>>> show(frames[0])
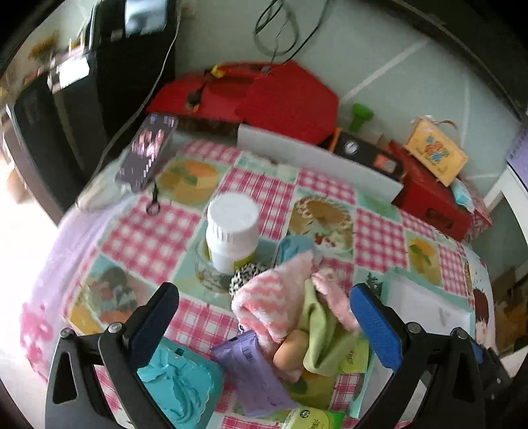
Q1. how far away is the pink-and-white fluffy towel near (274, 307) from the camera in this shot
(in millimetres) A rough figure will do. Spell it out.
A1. one hundred sixty-five millimetres

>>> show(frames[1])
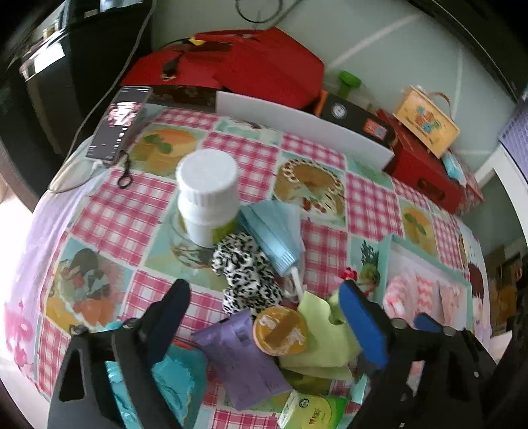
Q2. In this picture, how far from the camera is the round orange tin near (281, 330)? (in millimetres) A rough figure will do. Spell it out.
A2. one hundred sixty millimetres

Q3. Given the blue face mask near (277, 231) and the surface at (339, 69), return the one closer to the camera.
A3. the blue face mask near (277, 231)

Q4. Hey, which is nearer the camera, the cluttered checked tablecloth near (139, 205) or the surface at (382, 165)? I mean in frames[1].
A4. the cluttered checked tablecloth near (139, 205)

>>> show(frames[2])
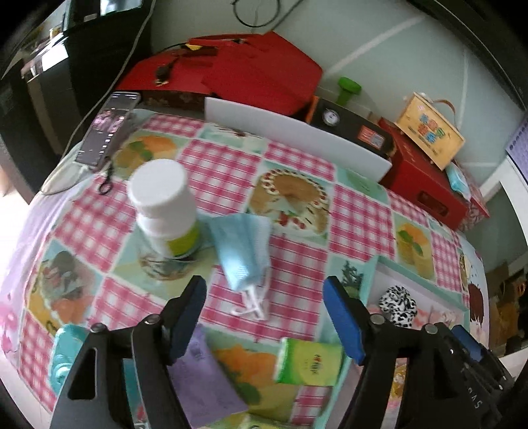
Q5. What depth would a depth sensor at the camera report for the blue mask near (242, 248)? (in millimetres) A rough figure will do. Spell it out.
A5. one hundred ninety-five millimetres

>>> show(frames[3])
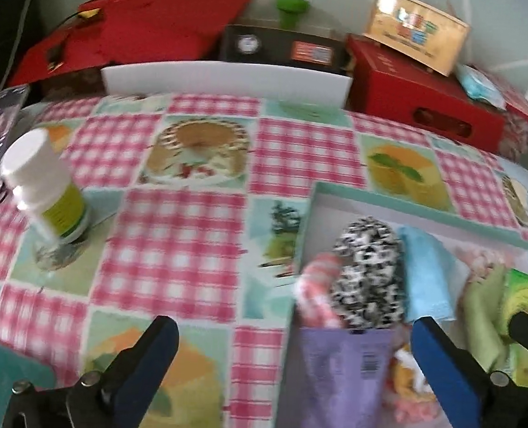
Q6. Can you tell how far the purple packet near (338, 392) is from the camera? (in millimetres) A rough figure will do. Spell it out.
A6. one hundred forty-eight millimetres

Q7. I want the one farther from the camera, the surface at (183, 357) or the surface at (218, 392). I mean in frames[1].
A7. the surface at (218, 392)

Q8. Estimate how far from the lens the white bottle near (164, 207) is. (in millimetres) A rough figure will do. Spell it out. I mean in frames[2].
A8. one hundred thirty-two millimetres

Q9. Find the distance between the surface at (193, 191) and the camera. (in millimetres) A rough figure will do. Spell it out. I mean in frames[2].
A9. two hundred fifty-seven millimetres

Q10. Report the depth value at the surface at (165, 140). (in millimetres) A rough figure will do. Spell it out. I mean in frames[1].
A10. two hundred eighty-six millimetres

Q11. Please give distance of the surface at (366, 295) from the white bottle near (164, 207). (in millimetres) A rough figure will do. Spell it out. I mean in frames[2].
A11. two hundred seventeen millimetres

